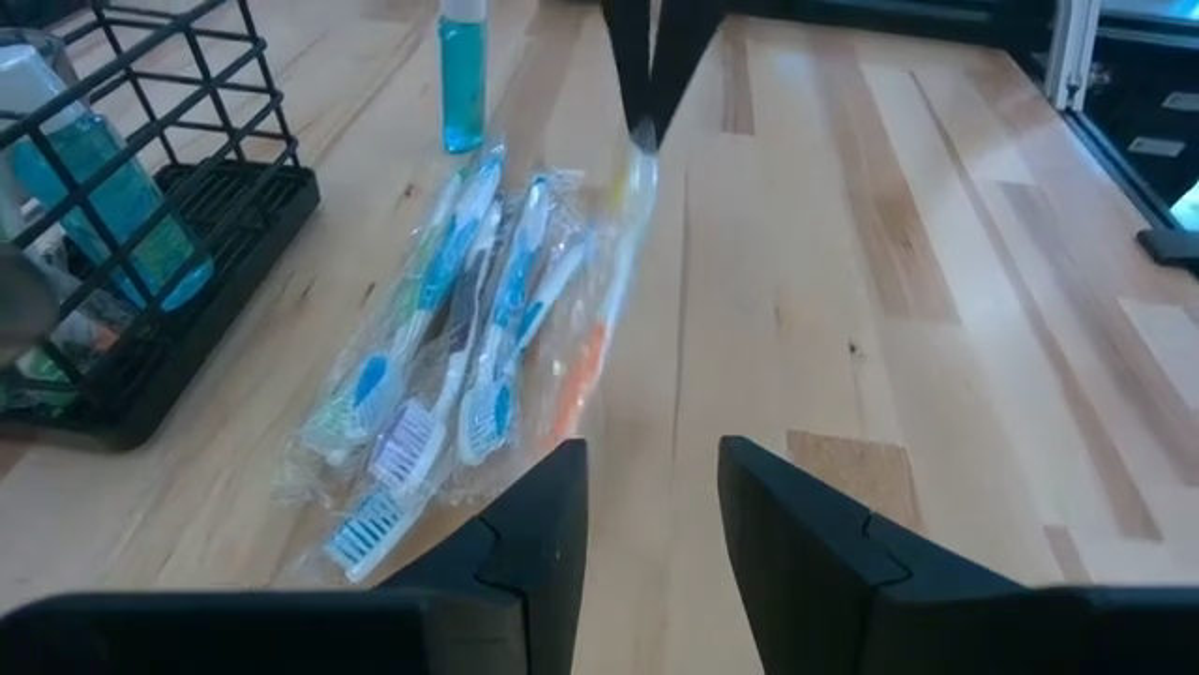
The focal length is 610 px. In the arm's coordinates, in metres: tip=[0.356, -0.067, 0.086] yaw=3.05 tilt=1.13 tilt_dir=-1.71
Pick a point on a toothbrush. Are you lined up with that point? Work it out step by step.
Toothbrush: pixel (414, 441)
Going straight down, the gripper lands at: (610, 638)
Gap right in the picture: about -0.062 m
Gap up in the picture: about 0.045 m
Picture right, in the arm's axes = (cos(yaw), sin(yaw)) = (cos(3.05), sin(3.05)) = (-0.996, 0.091)
Picture up, in the arm's axes = (-sin(yaw), cos(yaw)) = (-0.091, -0.996)
Move = gap right * picture right + gap up * picture up = -0.062 * (-0.996, 0.091) + 0.045 * (-0.091, -0.996) = (0.058, -0.050) m
Goal = tip + move = (0.356, -0.067) + (0.058, -0.050) = (0.414, -0.117) m
Distance to move = sqrt(0.058^2 + (-0.050)^2) = 0.077 m
Lined up (within 0.02 m)? 0.077 >= 0.02, so no
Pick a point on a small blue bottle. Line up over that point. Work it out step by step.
Small blue bottle: pixel (473, 66)
Going straight down, the gripper lands at: (610, 638)
Gap right in the picture: about -0.075 m
Gap up in the picture: about 0.259 m
Picture right, in the arm's axes = (cos(yaw), sin(yaw)) = (cos(3.05), sin(3.05)) = (-0.996, 0.091)
Picture up, in the arm's axes = (-sin(yaw), cos(yaw)) = (-0.091, -0.996)
Move = gap right * picture right + gap up * picture up = -0.075 * (-0.996, 0.091) + 0.259 * (-0.091, -0.996) = (0.051, -0.265) m
Goal = tip + move = (0.356, -0.067) + (0.051, -0.265) = (0.407, -0.332) m
Distance to move = sqrt(0.051^2 + (-0.265)^2) = 0.270 m
Already lined up (within 0.02 m)? 0.270 >= 0.02, so no
